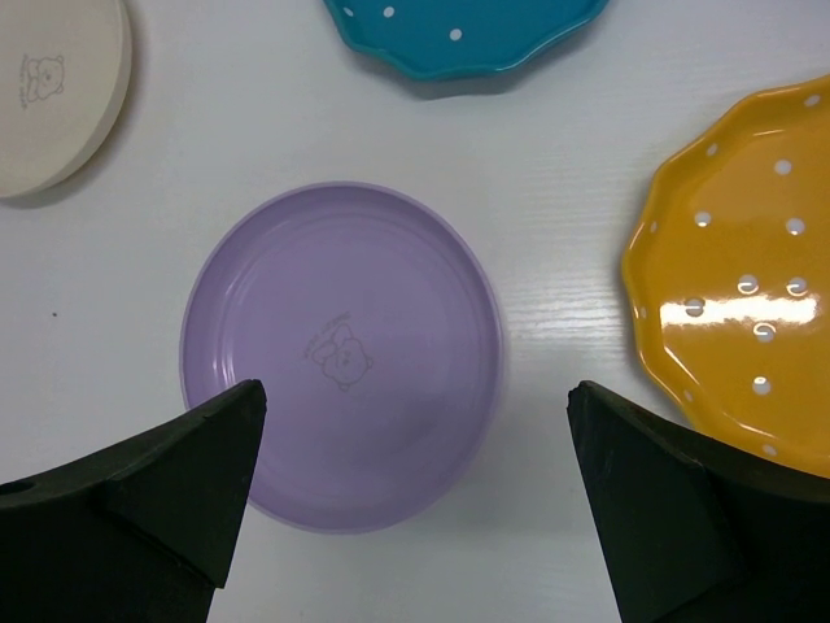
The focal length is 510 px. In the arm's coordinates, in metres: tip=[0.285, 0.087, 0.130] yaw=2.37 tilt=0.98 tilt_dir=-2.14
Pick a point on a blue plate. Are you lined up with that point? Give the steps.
Blue plate: at (436, 39)
Going straight down, the gripper lands at: (489, 379)
Offset right in the image ~ -0.028 m
Offset up in the image ~ 0.199 m
Image right, in the arm's axes = (cos(yaw), sin(yaw)) = (cos(2.37), sin(2.37)) = (-0.717, 0.697)
Image up, in the arm's axes = (-sin(yaw), cos(yaw)) = (-0.697, -0.717)
Move = offset right * image right + offset up * image up = -0.028 * (-0.717, 0.697) + 0.199 * (-0.697, -0.717) = (-0.119, -0.162) m
New position = tip + move = (0.285, 0.087) + (-0.119, -0.162) = (0.166, -0.075) m
Length of the move = sqrt((-0.119)**2 + (-0.162)**2) = 0.201 m
Lined up (within 0.02 m)? 0.201 >= 0.02, so no
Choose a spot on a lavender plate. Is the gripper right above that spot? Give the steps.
Lavender plate: at (344, 297)
Going straight down, the gripper lands at: (489, 379)
Offset right in the image ~ -0.088 m
Offset up in the image ~ 0.049 m
Image right, in the arm's axes = (cos(yaw), sin(yaw)) = (cos(2.37), sin(2.37)) = (-0.717, 0.697)
Image up, in the arm's axes = (-sin(yaw), cos(yaw)) = (-0.697, -0.717)
Move = offset right * image right + offset up * image up = -0.088 * (-0.717, 0.697) + 0.049 * (-0.697, -0.717) = (0.029, -0.096) m
New position = tip + move = (0.285, 0.087) + (0.029, -0.096) = (0.314, -0.009) m
Length of the move = sqrt(0.029**2 + (-0.096)**2) = 0.100 m
Lined up (within 0.02 m)? 0.100 >= 0.02, so no
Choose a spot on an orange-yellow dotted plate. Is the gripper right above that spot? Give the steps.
Orange-yellow dotted plate: at (728, 258)
Going straight down, the gripper lands at: (489, 379)
Offset right in the image ~ 0.121 m
Offset up in the image ~ 0.061 m
Image right, in the arm's axes = (cos(yaw), sin(yaw)) = (cos(2.37), sin(2.37)) = (-0.717, 0.697)
Image up, in the arm's axes = (-sin(yaw), cos(yaw)) = (-0.697, -0.717)
Move = offset right * image right + offset up * image up = 0.121 * (-0.717, 0.697) + 0.061 * (-0.697, -0.717) = (-0.129, 0.041) m
New position = tip + move = (0.285, 0.087) + (-0.129, 0.041) = (0.156, 0.128) m
Length of the move = sqrt((-0.129)**2 + 0.041**2) = 0.135 m
Lined up (within 0.02 m)? 0.135 >= 0.02, so no
